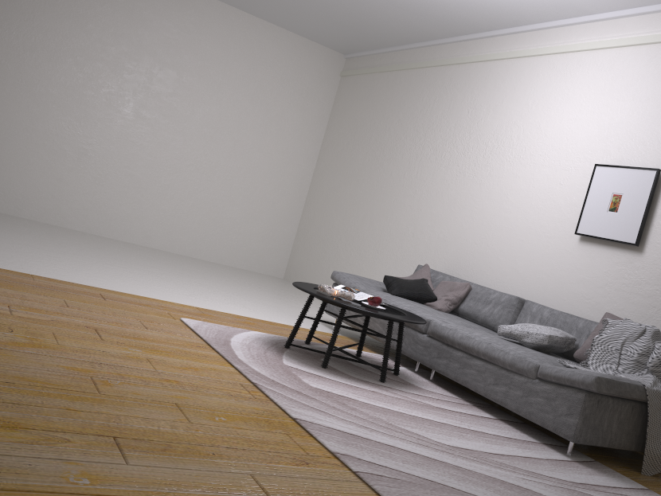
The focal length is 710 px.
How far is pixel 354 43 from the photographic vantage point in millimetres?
8974

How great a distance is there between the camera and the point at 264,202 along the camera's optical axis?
9516mm

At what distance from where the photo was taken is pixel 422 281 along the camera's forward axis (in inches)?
245

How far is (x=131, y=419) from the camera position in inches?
102

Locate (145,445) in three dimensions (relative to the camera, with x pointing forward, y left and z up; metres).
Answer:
(2.38, 0.62, -0.66)

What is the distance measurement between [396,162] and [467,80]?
4.21 feet

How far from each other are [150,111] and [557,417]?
20.9 ft

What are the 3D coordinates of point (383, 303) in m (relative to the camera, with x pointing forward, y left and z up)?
(5.06, -0.38, -0.40)

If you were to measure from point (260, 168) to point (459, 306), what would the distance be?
426 cm

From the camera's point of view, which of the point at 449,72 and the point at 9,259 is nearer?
the point at 9,259

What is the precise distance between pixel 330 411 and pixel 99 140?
6028mm

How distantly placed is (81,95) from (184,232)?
2.08 metres

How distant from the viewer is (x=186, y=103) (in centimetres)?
880

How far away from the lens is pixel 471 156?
6952 millimetres

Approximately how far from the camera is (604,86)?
5.72 metres

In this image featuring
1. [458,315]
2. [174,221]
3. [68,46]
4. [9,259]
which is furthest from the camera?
[174,221]

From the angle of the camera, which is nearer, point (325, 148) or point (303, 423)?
point (303, 423)

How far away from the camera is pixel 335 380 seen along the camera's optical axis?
4174mm

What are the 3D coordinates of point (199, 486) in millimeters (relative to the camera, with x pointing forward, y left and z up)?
(2171, 401, -732)

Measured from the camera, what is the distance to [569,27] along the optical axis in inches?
245

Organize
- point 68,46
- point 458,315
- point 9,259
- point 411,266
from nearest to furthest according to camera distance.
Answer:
point 9,259
point 458,315
point 411,266
point 68,46

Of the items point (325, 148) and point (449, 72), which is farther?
point (325, 148)

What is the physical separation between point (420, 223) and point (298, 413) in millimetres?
4432
